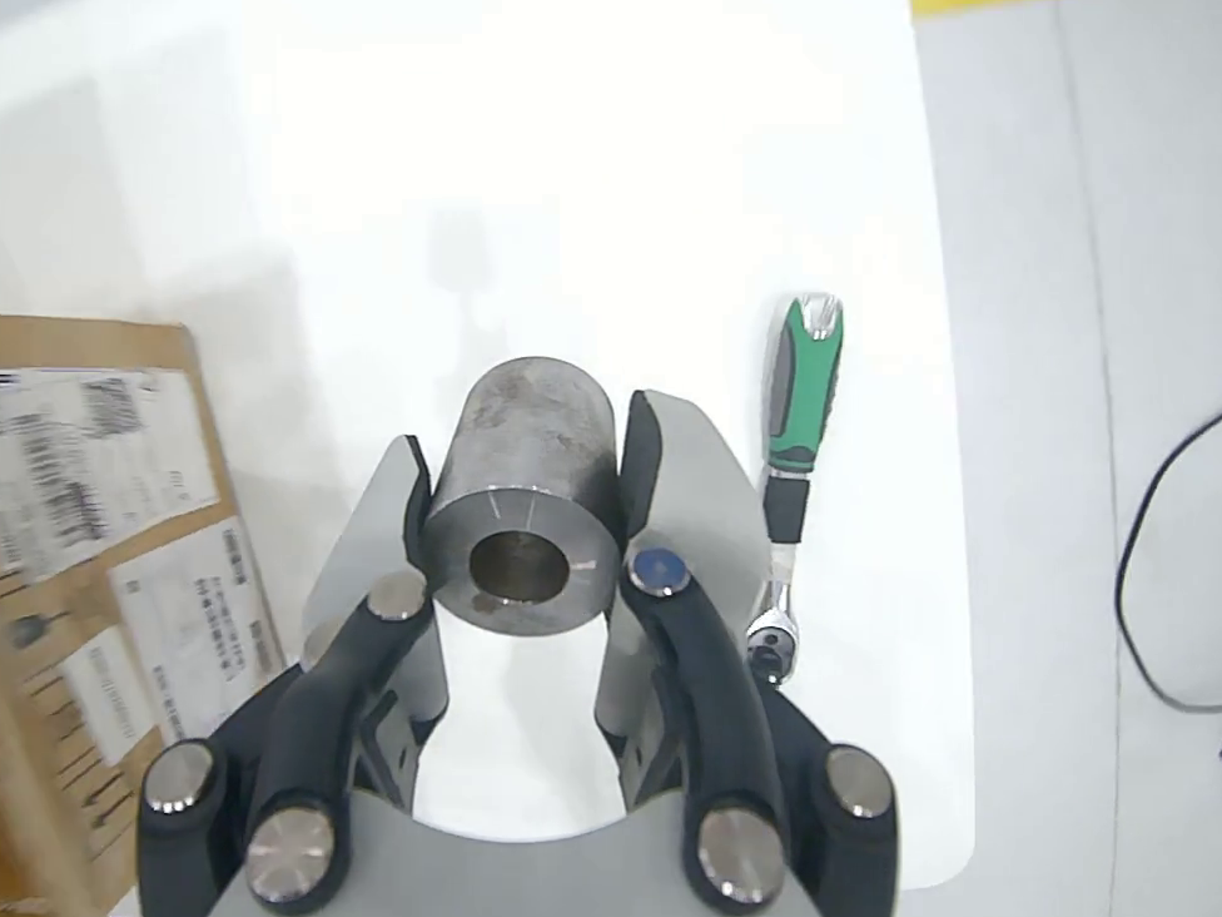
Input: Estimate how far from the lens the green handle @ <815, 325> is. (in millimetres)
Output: Around 282 millimetres.
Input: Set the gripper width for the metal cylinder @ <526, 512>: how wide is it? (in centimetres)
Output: I'd put it at 3.1 centimetres.
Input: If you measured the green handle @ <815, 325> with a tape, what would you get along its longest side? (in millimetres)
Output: Maybe 87 millimetres.
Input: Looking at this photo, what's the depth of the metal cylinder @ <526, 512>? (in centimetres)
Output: Around 10.0 centimetres.
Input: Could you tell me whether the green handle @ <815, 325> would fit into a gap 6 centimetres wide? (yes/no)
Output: Yes.
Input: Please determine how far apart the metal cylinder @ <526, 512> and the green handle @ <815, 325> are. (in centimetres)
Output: roughly 23.1 centimetres
